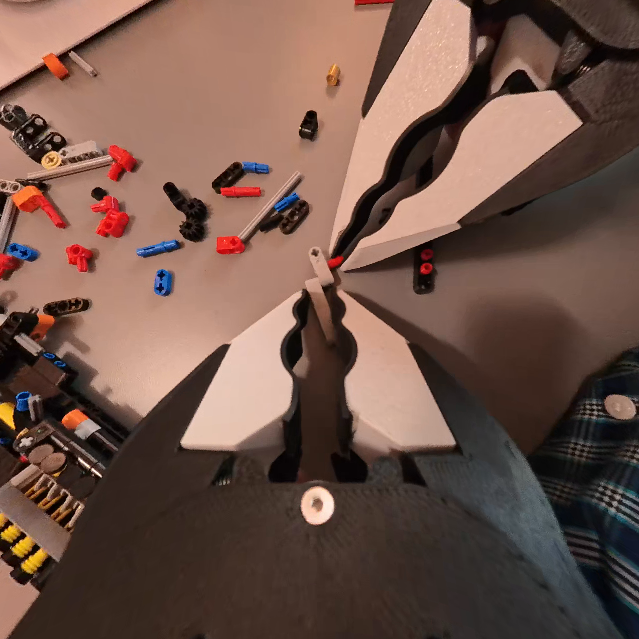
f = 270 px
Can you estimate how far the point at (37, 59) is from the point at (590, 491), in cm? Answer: 39.2 centimetres.
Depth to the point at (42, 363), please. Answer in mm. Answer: 141 millimetres.
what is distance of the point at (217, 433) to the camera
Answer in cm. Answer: 6.6 centimetres.
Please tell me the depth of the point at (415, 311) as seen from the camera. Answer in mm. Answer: 152 millimetres.
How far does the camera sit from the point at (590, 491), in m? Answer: 0.099 metres.
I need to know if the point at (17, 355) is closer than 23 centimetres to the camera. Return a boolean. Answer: True
